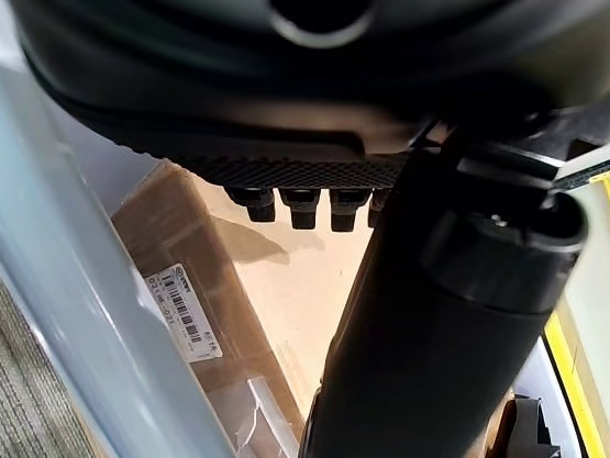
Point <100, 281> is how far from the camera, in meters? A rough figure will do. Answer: 0.12 meters
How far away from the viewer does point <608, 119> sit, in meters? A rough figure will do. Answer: 0.05 meters
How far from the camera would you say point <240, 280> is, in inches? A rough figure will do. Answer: 8 inches
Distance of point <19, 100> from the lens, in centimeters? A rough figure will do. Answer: 11 centimeters
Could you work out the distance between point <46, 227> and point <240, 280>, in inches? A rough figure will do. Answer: 4 inches
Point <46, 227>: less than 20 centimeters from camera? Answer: yes
